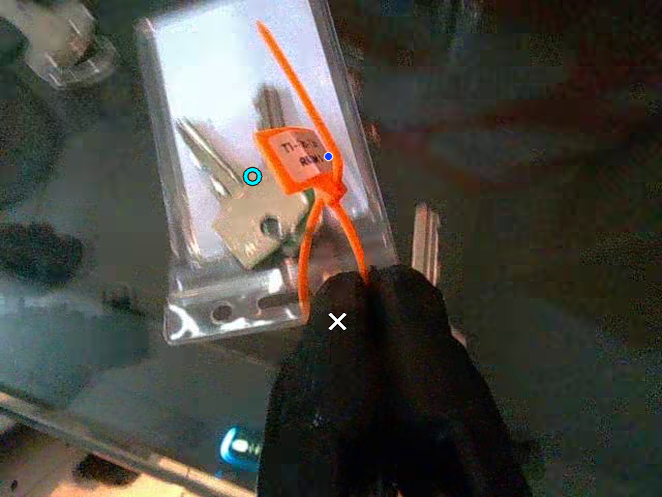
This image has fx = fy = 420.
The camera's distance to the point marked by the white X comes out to 2.8 inches.
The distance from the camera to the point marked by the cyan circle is 4.9 inches.
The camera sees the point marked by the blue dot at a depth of 4.4 inches.
